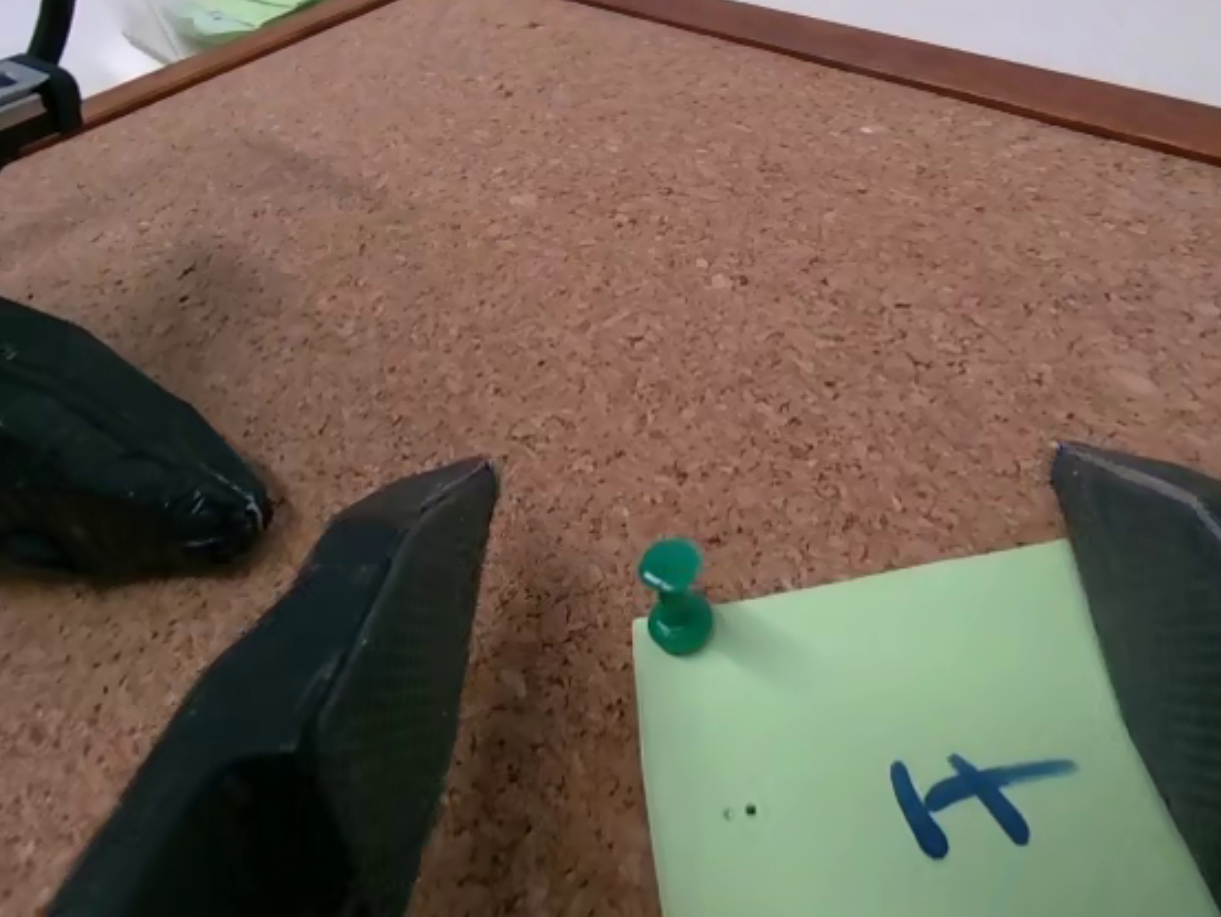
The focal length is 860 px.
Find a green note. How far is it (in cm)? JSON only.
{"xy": [924, 763], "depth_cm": 8.9}
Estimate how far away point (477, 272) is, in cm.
16.3
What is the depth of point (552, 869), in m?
0.09
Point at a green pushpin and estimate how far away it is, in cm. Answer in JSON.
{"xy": [673, 598], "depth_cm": 9.8}
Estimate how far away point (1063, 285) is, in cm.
14.1
